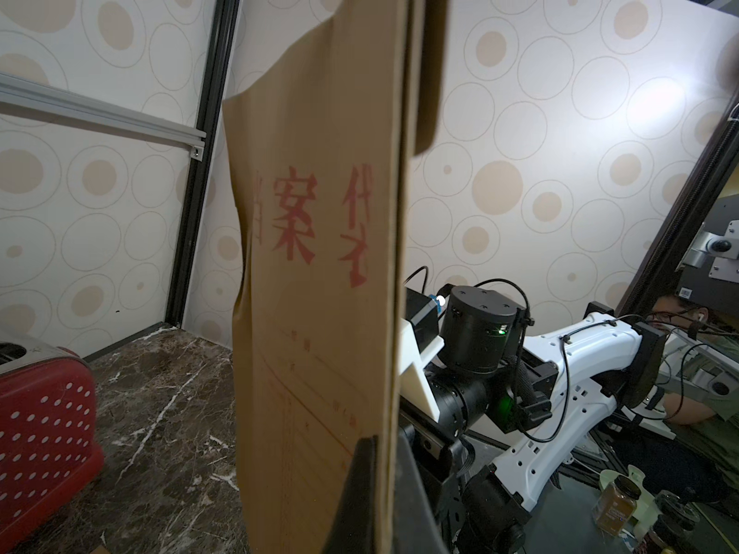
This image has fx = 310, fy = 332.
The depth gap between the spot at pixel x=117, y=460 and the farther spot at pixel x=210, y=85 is 0.24 metres.
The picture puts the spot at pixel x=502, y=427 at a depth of 0.29 metres.
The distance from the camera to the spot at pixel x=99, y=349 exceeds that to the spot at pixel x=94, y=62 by 0.18 metres.
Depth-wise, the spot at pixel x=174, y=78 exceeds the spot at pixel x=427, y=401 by 0.42 metres.
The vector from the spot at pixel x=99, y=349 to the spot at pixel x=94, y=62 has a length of 0.51 metres.
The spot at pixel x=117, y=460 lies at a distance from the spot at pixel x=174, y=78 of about 0.64 metres.
